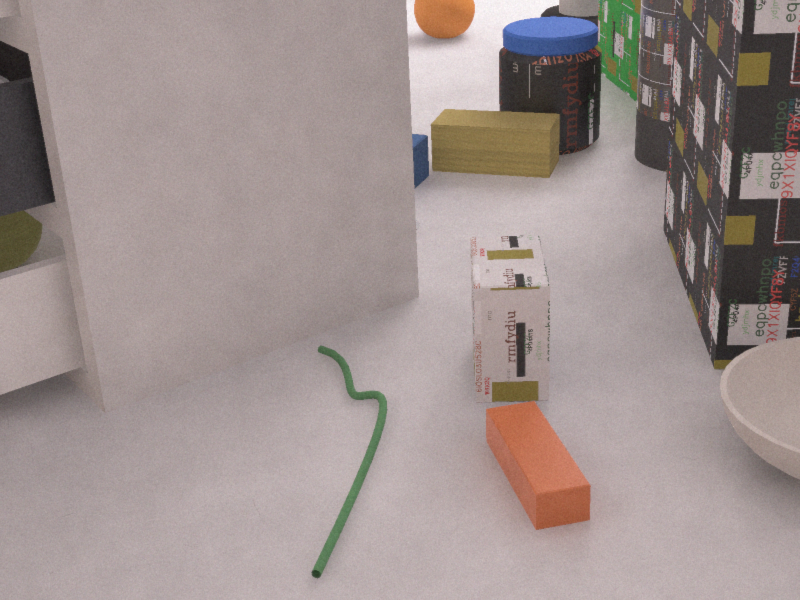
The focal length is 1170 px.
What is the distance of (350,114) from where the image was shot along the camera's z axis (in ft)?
2.122

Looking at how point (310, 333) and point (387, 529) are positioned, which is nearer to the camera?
point (387, 529)

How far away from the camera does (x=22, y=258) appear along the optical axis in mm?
724

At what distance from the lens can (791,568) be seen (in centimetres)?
47.8

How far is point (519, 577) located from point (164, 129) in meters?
0.277

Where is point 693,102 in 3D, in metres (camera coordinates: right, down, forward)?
(0.169, -0.114, 0.676)

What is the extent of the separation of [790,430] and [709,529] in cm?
8.8

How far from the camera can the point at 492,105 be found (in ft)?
3.549

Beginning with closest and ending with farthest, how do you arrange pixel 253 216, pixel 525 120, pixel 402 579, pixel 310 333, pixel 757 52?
pixel 402 579 < pixel 757 52 < pixel 253 216 < pixel 310 333 < pixel 525 120

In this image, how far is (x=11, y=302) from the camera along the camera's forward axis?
1.939 ft

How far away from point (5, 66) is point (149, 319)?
0.221 metres

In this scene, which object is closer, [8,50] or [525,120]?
[8,50]

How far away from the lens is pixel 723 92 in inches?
23.25

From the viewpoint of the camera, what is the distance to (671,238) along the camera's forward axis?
0.764m

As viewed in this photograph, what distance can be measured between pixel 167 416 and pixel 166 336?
0.142 feet

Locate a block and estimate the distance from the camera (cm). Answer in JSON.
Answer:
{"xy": [495, 142], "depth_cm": 90.2}

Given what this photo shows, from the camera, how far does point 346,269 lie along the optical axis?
68.1cm

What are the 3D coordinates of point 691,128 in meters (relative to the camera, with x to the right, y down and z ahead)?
(0.170, -0.100, 0.684)
